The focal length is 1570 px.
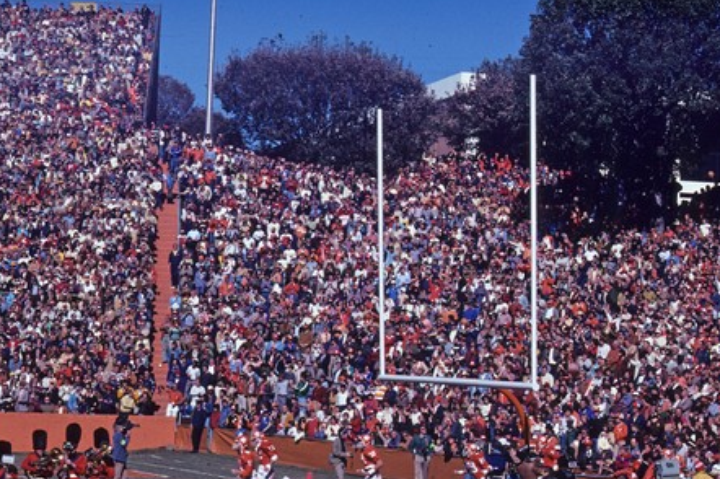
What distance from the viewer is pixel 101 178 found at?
1828 inches

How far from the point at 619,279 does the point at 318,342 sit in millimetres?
7666

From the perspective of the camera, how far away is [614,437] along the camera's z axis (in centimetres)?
2985

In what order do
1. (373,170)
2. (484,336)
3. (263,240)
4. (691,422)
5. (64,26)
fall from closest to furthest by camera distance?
(691,422)
(484,336)
(263,240)
(64,26)
(373,170)

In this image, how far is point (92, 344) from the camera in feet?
133

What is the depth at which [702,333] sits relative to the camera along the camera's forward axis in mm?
33242

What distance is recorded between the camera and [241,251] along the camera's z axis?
43.3 meters

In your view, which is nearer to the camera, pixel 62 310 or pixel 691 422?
pixel 691 422

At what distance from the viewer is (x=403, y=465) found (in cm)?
3349

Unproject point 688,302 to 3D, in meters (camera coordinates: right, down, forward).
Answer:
(7.39, 1.41, 35.54)

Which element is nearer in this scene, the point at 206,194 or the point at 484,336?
the point at 484,336

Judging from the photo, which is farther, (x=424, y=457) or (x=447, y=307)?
(x=447, y=307)

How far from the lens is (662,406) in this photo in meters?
30.5

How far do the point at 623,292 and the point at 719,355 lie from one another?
600 cm

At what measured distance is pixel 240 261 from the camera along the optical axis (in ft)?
141

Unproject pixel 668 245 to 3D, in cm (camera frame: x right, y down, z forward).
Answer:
(779, 15, 3985)

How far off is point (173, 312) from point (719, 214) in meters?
16.2

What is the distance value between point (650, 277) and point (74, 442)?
19.4 m

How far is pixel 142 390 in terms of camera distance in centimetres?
3909

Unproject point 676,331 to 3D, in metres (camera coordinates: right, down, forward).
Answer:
(6.86, 1.99, 34.14)

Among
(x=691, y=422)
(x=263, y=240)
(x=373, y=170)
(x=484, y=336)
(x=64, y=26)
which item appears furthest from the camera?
(x=373, y=170)

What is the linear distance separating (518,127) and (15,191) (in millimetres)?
19315

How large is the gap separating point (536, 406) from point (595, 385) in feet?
7.77
